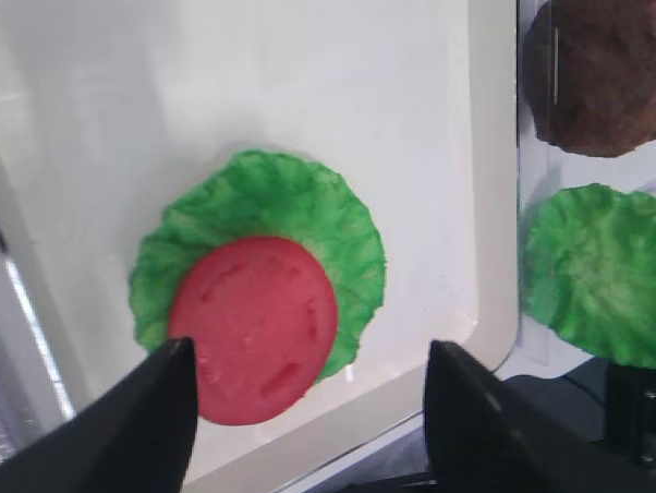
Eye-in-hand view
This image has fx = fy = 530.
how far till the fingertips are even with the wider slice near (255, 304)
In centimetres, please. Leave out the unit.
9.5

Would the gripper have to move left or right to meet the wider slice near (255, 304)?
left

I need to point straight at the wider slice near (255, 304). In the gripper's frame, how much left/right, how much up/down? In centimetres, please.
left by 2.2 and down by 3.7

